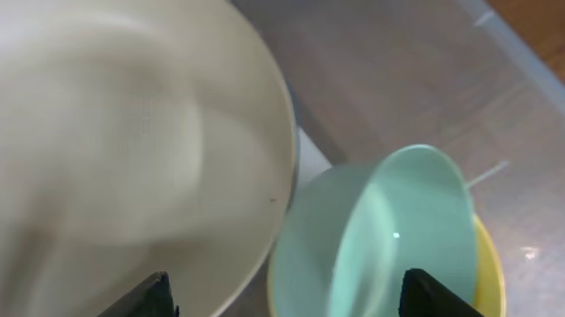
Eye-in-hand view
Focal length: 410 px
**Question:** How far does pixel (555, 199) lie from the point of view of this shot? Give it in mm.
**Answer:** Close to 296 mm.

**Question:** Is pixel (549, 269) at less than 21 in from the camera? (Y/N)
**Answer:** Y

